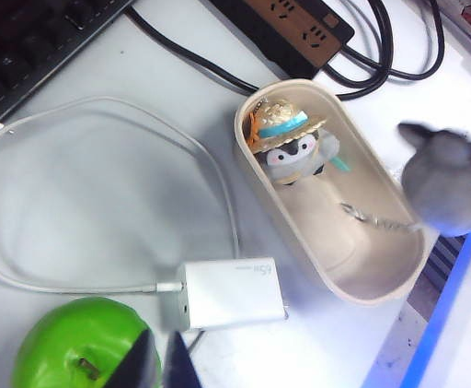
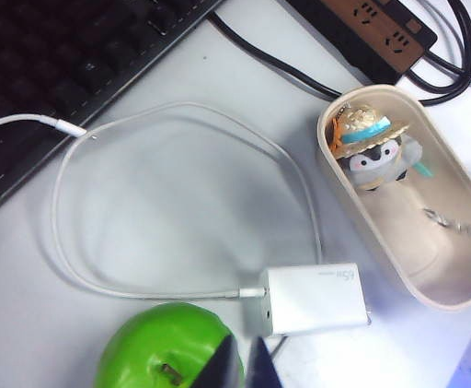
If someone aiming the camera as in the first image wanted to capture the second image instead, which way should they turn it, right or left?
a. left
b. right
a

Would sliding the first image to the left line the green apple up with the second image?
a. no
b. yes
a

